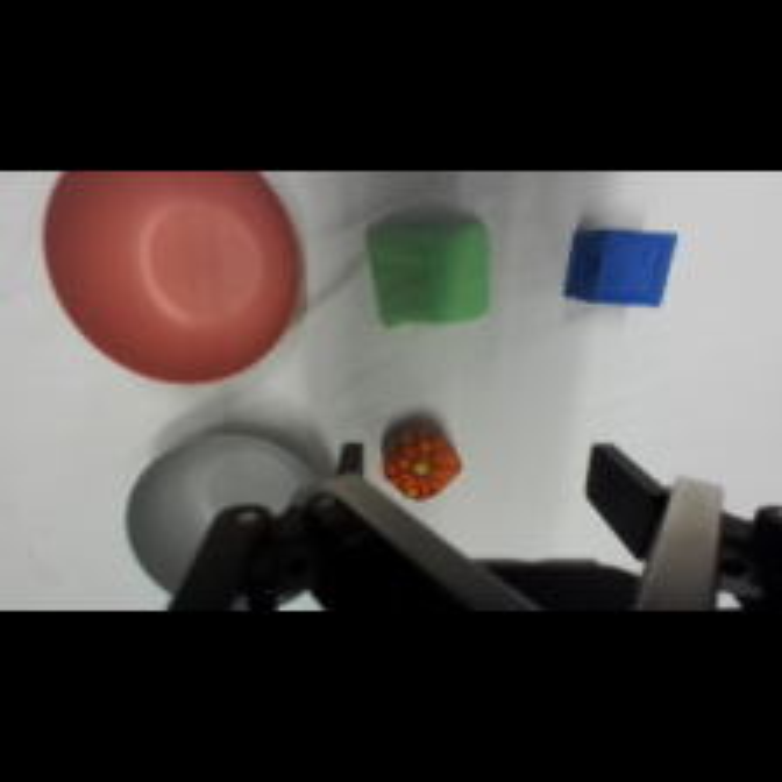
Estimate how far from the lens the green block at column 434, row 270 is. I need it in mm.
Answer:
about 323 mm
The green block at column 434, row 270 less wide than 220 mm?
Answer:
yes
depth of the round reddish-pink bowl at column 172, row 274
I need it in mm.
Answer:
about 348 mm
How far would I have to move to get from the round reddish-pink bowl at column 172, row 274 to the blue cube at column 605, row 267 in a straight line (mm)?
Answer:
about 342 mm
